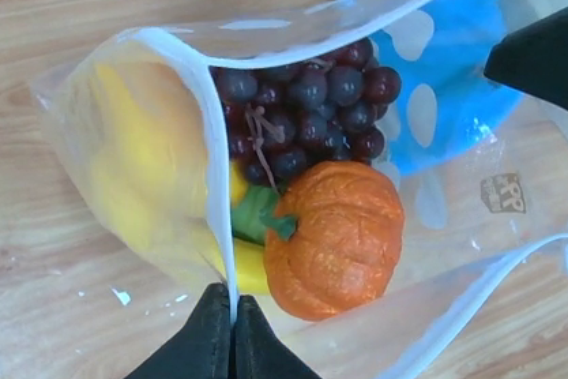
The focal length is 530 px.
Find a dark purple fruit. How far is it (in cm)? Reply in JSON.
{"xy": [342, 79], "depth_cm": 25.6}
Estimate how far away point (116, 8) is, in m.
0.371
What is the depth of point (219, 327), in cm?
11.1
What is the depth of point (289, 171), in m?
0.265
